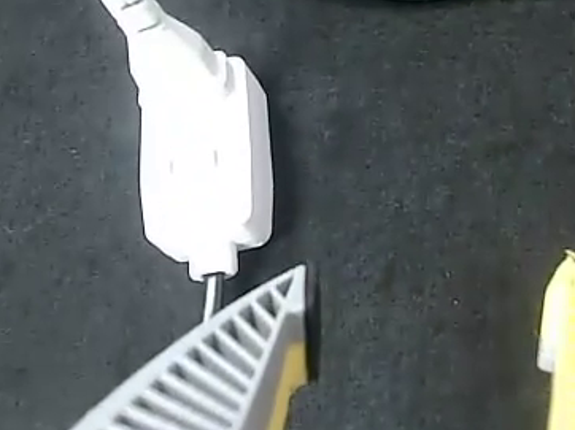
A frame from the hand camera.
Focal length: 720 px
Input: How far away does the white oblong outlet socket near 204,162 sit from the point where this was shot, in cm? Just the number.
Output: 17.4
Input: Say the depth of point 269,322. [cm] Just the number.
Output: 10.9
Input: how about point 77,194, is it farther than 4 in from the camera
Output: yes
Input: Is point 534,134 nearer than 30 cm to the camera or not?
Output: yes
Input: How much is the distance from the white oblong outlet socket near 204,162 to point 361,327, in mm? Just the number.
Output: 54
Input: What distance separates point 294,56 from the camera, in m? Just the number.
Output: 0.201
